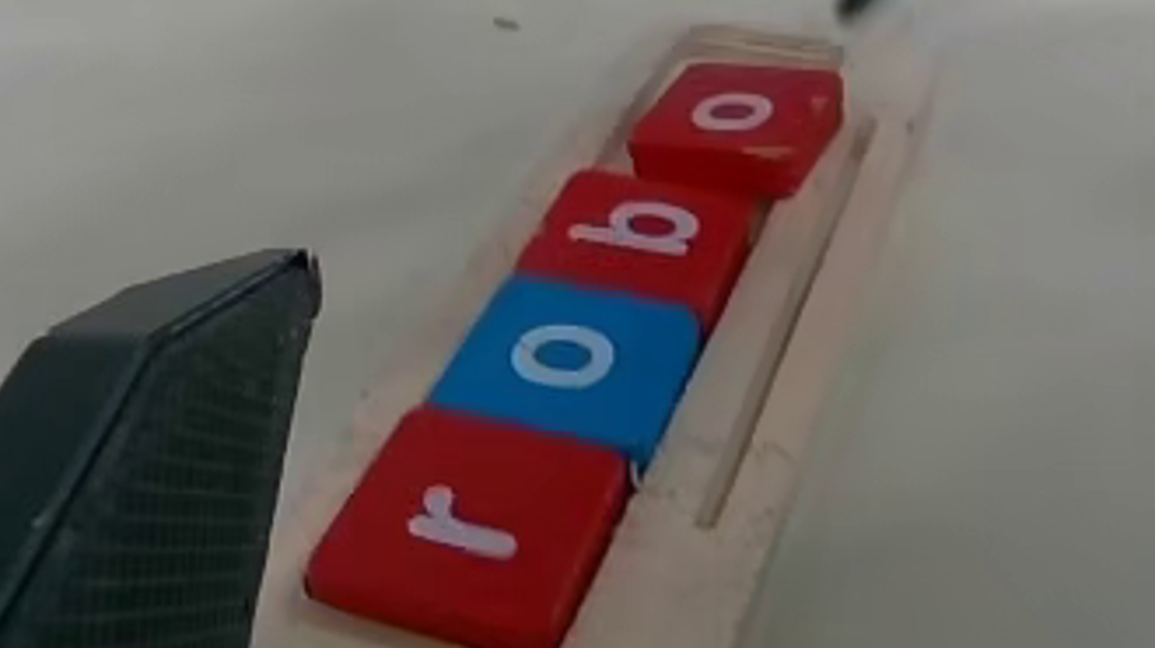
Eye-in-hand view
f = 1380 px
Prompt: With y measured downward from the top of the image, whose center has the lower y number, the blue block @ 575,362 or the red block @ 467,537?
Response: the blue block

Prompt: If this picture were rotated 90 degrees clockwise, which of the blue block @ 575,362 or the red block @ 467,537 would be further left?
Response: the red block

